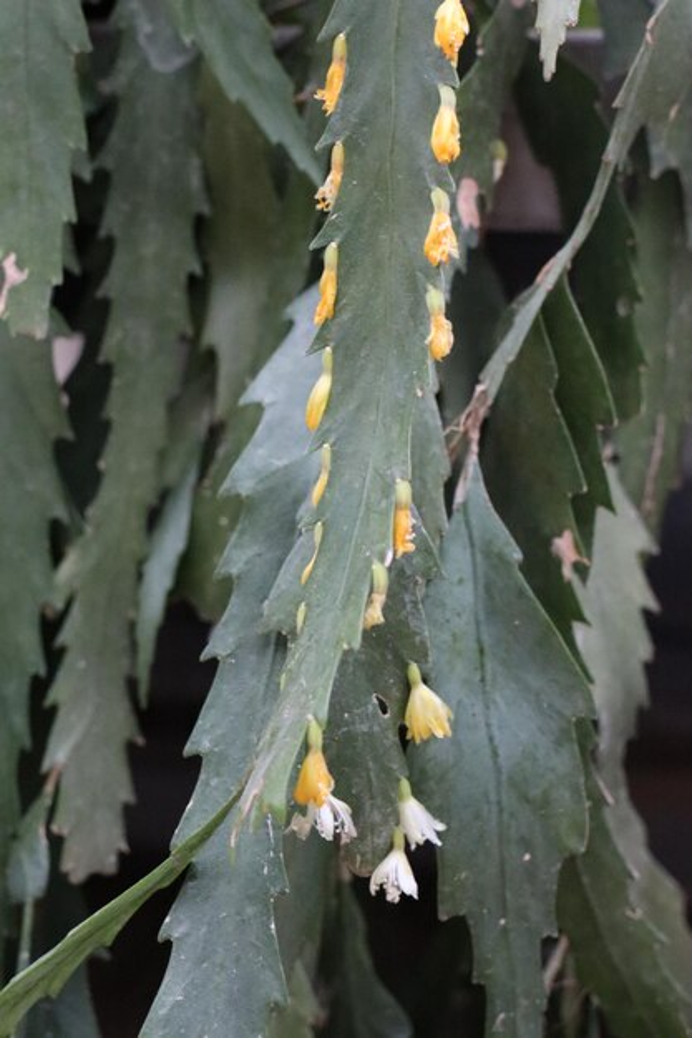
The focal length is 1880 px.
Q1. how far apart the flat leaf segment at (133, 451) and the white flower at (395, 873)
Spell it out.
A1. Eighteen centimetres

Q2. Which one's further back, the white flower at (395, 873) or the flat leaf segment at (133, 451)?
A2. The flat leaf segment

Q3. Give an estimate of the distance between pixel (22, 133) and pixel (478, 150). Spell it out.
A3. Eleven centimetres

Q4. Which one is closer to the lens, pixel (478, 150) or pixel (389, 453), in this image?
A4. Pixel (389, 453)

Q5. Judging from the image, how far is pixel (452, 796) from pixel (389, 453)? Spell it out.
A5. Eleven centimetres

Q6. What's the depth to pixel (22, 133)? Spell it out.
A6. Forty-four centimetres

Q7. Give me the range from the camera to pixel (452, 796). Spell it out.
A7. Forty-two centimetres

